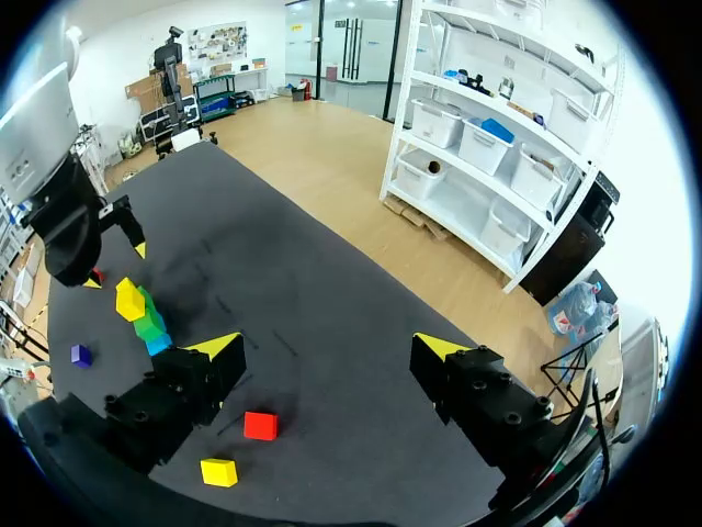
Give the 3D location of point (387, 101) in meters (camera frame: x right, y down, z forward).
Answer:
(0.705, -2.104, 2.611)

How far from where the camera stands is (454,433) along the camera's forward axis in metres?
0.199

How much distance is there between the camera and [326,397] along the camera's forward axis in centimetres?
23.4

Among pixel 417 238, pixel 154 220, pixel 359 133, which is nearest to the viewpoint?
pixel 154 220

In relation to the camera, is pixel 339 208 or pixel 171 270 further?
pixel 339 208

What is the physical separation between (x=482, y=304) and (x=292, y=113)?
10.507 ft

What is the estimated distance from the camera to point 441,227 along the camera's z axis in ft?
4.721

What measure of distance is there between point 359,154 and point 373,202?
76.5cm

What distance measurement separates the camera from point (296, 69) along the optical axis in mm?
3105

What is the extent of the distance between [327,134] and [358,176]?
0.924 meters

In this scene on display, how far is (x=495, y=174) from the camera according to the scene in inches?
39.22

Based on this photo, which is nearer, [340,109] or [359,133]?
[359,133]

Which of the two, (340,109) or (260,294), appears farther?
(340,109)

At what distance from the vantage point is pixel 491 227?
3.653ft

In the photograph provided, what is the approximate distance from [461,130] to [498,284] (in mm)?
975

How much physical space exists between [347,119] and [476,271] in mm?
2551

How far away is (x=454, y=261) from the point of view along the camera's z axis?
1317 millimetres

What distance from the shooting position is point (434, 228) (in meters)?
1.425

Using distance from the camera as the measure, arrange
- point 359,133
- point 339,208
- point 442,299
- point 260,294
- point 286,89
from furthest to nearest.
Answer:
point 286,89 → point 359,133 → point 339,208 → point 442,299 → point 260,294

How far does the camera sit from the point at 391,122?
2.824m

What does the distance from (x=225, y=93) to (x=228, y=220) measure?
3.609 metres

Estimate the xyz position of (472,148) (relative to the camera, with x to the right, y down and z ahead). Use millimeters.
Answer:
(709, -557, 966)

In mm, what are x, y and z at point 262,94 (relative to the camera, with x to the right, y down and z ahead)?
(-1261, -2764, 3151)
